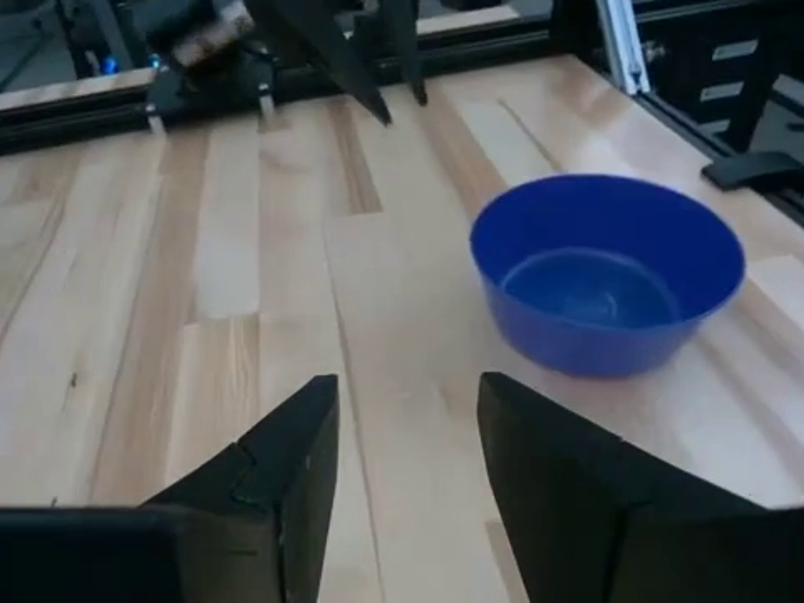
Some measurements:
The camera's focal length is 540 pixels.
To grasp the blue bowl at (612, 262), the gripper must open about twelve centimetres.
